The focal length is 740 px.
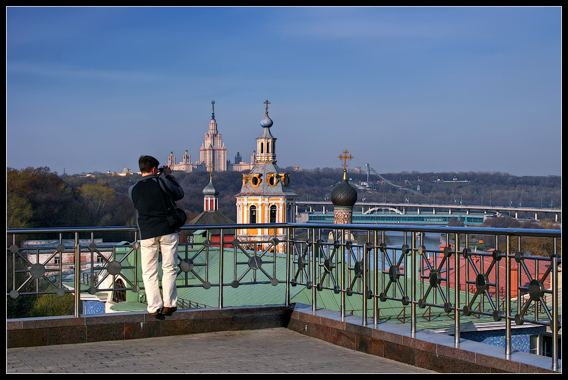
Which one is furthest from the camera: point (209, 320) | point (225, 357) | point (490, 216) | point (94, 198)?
point (490, 216)

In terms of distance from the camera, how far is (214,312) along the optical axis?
21.3 feet

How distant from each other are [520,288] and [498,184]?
67.5 metres

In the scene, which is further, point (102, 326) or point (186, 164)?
point (186, 164)

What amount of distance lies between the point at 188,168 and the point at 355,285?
70792mm

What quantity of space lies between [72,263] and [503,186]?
64838 millimetres

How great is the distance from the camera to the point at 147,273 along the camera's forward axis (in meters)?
5.74

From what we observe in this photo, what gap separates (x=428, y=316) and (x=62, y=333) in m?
4.60

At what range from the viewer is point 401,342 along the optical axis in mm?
5438

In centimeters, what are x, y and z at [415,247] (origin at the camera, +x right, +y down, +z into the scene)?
(98, 43, 551)

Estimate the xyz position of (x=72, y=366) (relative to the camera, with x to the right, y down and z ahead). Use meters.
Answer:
(-1.48, 1.23, 5.16)

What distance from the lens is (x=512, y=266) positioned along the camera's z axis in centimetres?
493

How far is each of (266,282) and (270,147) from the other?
64878 millimetres

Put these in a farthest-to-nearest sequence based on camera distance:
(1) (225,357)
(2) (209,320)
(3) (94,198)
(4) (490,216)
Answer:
(4) (490,216) > (3) (94,198) > (2) (209,320) > (1) (225,357)

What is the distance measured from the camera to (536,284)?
4.50 m

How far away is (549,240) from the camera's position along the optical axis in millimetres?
4758

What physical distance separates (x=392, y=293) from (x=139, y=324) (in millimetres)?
2112

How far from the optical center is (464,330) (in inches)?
583

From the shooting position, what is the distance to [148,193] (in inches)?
223

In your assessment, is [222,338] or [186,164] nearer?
[222,338]

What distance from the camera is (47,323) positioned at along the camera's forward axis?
584cm

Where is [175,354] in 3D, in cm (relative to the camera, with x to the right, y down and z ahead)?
(-82, 124, 559)

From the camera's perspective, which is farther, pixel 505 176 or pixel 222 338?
pixel 505 176
